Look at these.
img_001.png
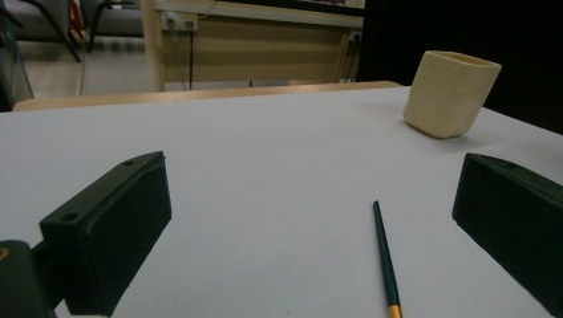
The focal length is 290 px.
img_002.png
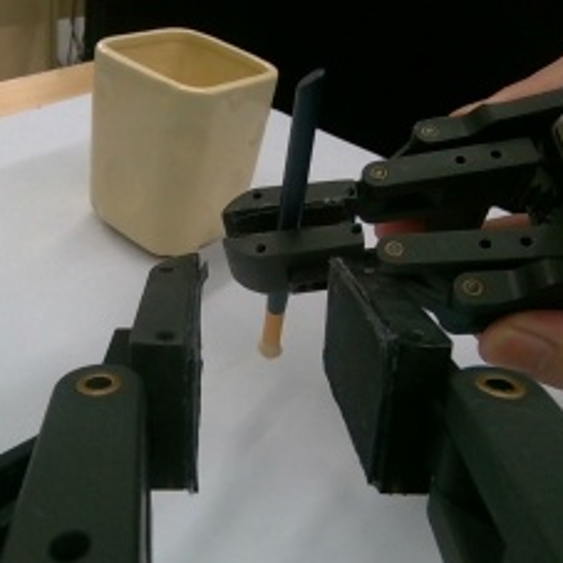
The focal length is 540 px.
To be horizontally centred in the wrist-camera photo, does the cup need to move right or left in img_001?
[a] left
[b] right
[a] left
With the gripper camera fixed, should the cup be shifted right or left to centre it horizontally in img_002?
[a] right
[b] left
[a] right
